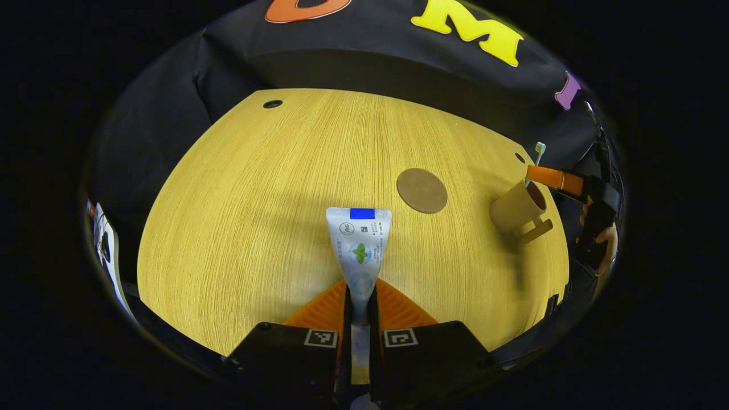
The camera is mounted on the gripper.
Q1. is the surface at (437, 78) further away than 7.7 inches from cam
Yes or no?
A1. yes

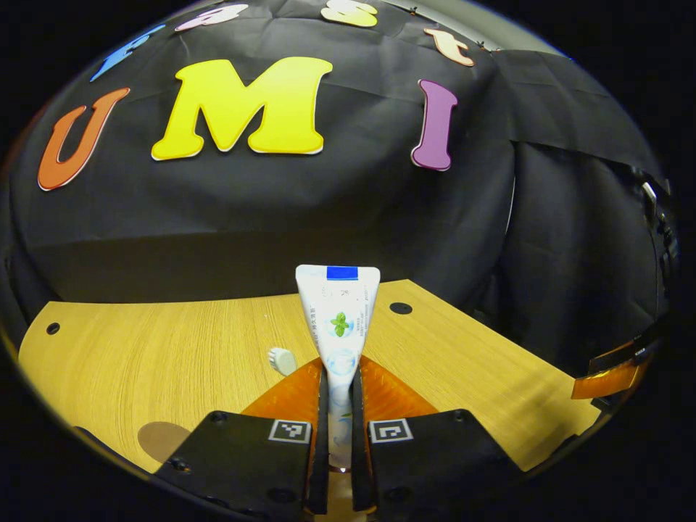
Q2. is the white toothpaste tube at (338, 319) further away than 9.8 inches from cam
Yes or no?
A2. no

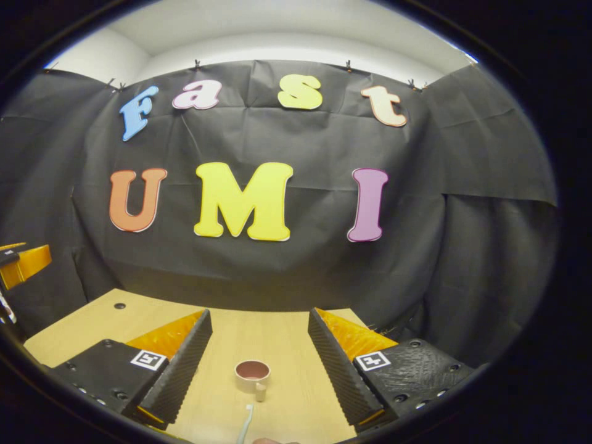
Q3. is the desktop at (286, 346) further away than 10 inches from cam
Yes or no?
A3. yes

